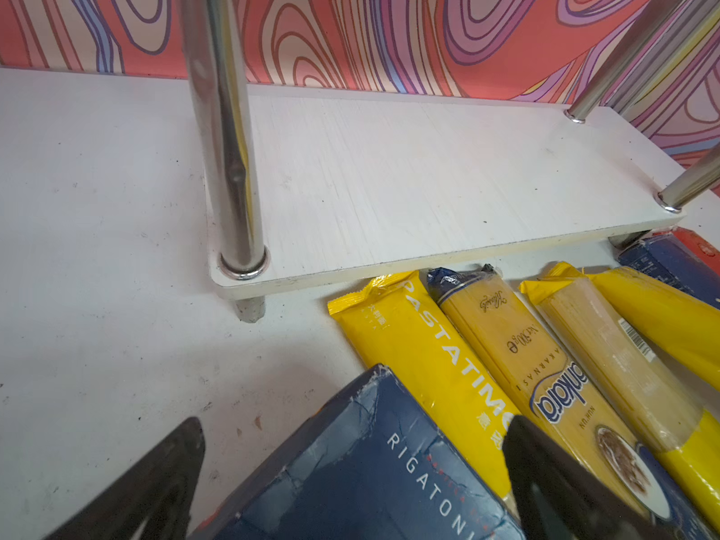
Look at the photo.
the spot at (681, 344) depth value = 29.5 cm.
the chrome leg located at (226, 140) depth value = 11.8 cm.
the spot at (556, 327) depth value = 28.9 cm.
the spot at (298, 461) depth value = 13.5 cm.
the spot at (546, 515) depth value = 7.5 cm.
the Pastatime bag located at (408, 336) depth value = 23.0 cm.
